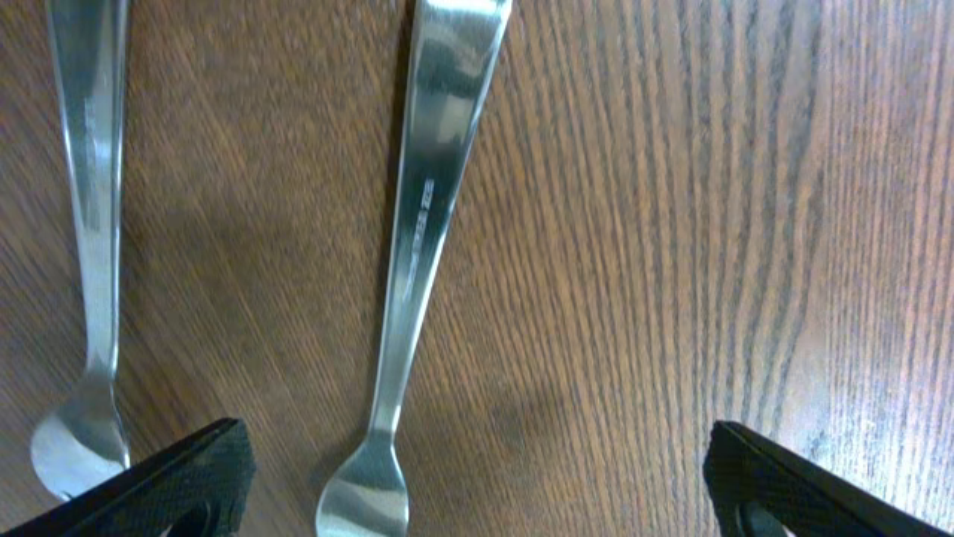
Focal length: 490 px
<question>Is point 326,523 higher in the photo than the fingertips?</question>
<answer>No.</answer>
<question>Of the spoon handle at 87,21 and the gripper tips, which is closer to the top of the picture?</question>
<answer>The spoon handle at 87,21 is closer to the top edge than the gripper tips.</answer>
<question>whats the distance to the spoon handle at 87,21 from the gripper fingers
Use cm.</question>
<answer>Looks like 12.1 cm.</answer>
